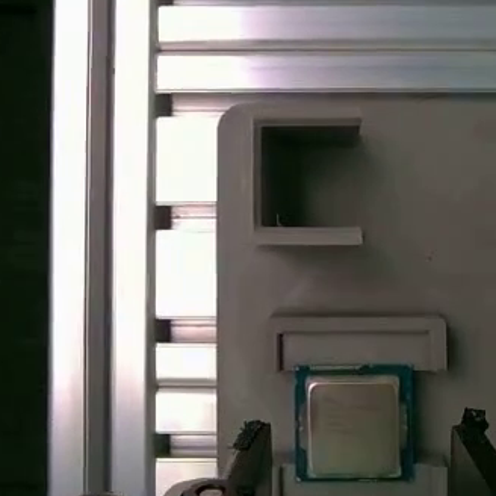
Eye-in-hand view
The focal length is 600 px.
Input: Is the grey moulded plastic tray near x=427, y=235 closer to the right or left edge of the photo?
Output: right
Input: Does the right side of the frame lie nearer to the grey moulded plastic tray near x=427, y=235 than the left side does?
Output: yes
